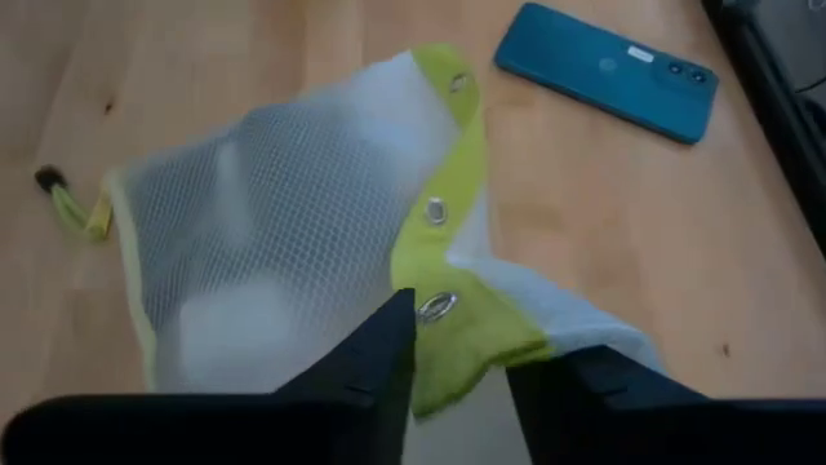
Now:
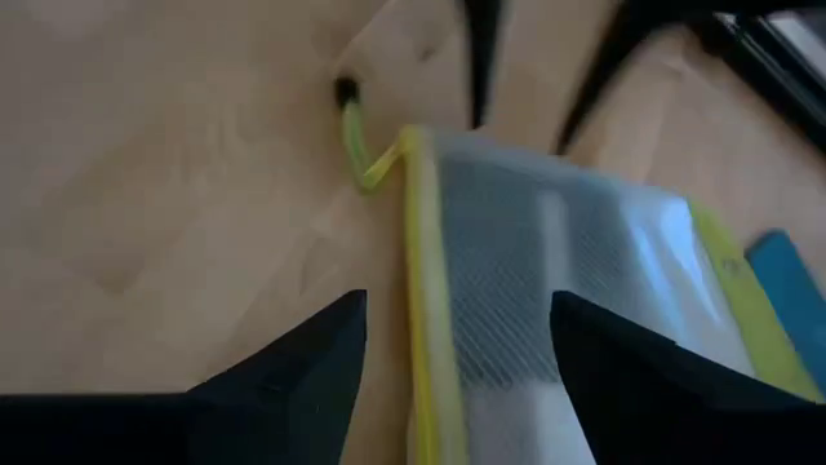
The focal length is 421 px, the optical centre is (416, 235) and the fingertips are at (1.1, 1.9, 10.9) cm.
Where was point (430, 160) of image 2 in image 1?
[119, 190]
